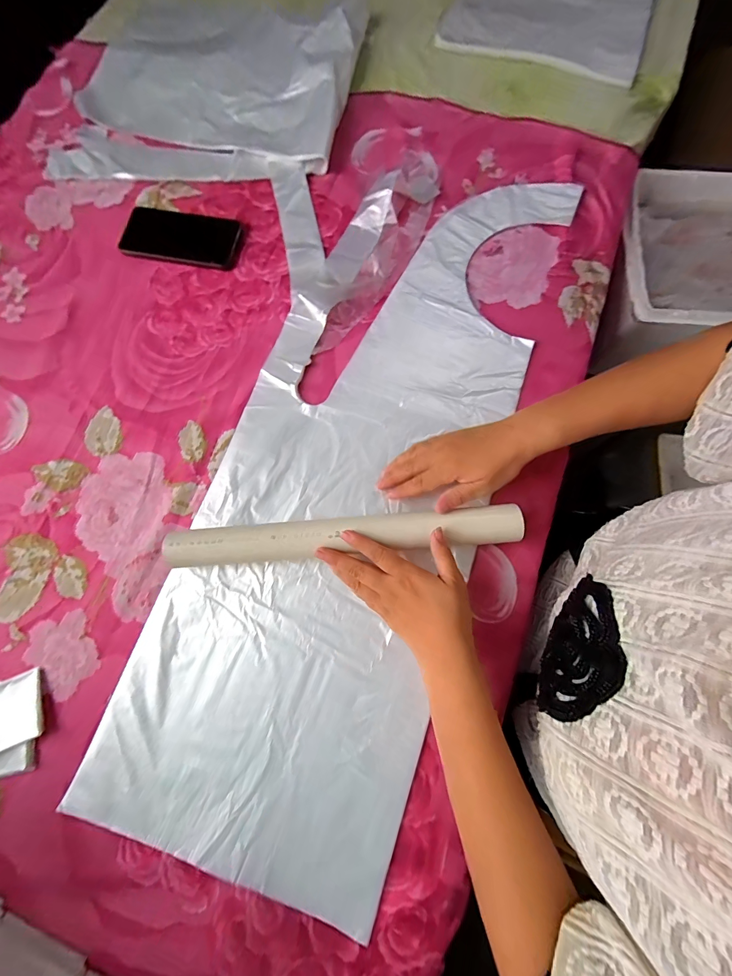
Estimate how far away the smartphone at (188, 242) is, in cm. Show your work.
Opposite edges: (124, 229), (241, 247)
Physical size parallel to the image plane ≈ 16.7 cm
Apparent size = √((241 − 124)² + (247 − 229)²) = 118 px
Focal length ≈ 350 px
Distance = focal length × physical size ÷ apparent size = 350 × 16.7 ÷ 118 = 49.5 cm
